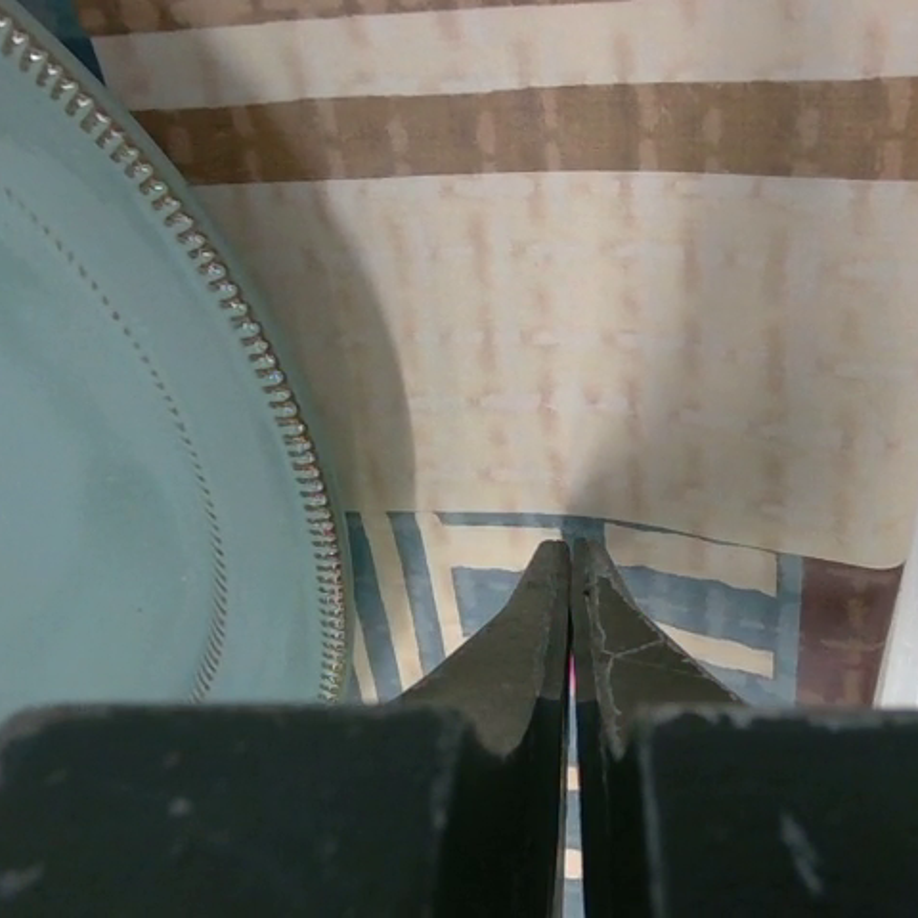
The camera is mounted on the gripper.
To grasp the plate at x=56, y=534, the jaws have to slide left.
Moving straight along its axis, the tool tip reaches the level of the plate after 1 cm.
